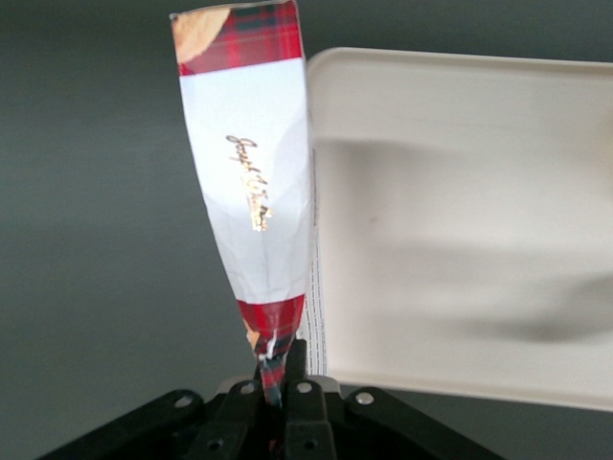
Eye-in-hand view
Out of point (180, 319) and point (193, 102), the one further from the camera is point (180, 319).
Measured in 3D, the distance from point (193, 102) to point (180, 319) is 10 in.
The distance from the camera to point (505, 362) is 12 in.
How much farther point (34, 165) is than point (318, 383) from the camera: 8 in.
Looking at point (255, 166) and point (349, 133), what sits nearer the lens is point (255, 166).
